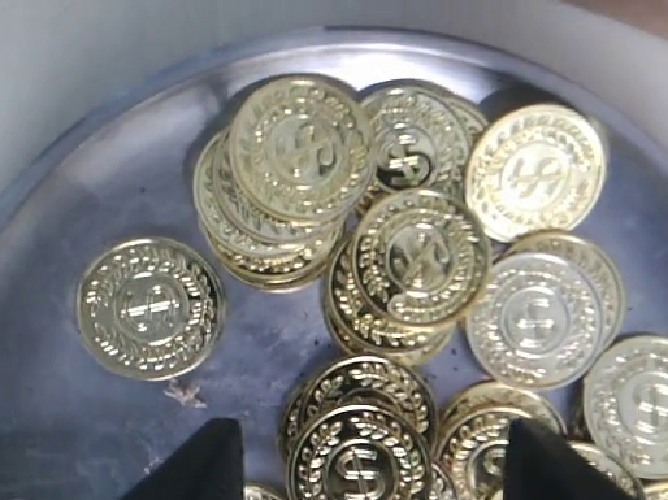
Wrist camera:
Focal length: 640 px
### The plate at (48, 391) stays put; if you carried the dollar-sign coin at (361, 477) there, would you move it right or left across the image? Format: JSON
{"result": "left"}

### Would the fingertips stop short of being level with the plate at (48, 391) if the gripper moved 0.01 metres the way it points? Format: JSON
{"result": true}

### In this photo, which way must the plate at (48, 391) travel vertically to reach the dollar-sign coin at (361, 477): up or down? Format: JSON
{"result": "down"}

